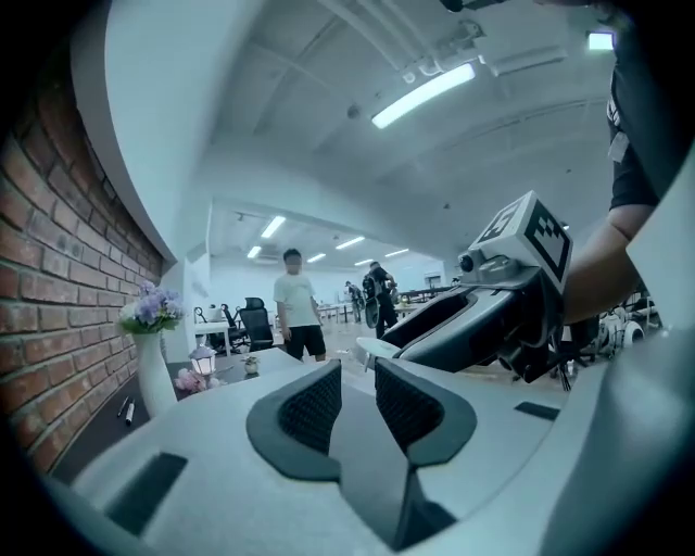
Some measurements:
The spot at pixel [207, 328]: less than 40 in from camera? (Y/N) N.
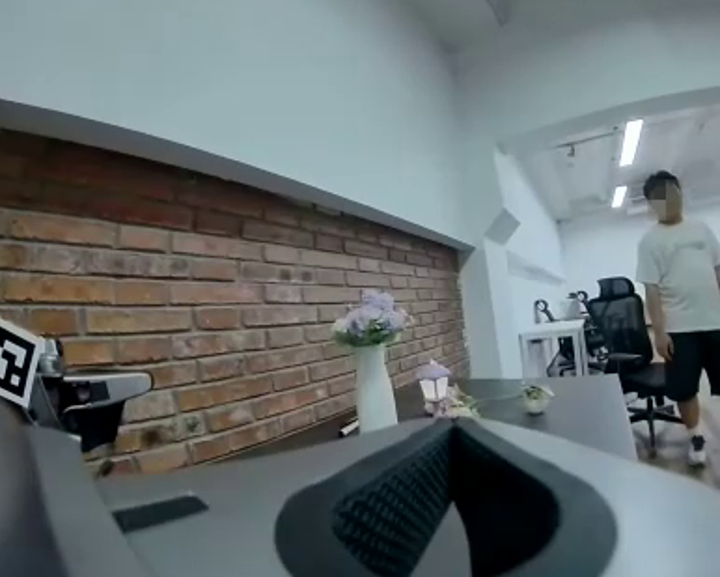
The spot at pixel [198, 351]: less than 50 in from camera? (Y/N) Y.
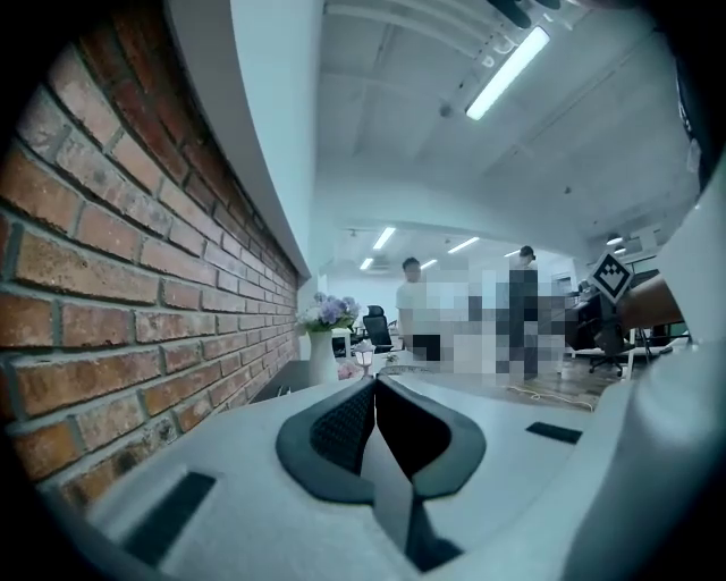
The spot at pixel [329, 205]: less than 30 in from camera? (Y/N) N.
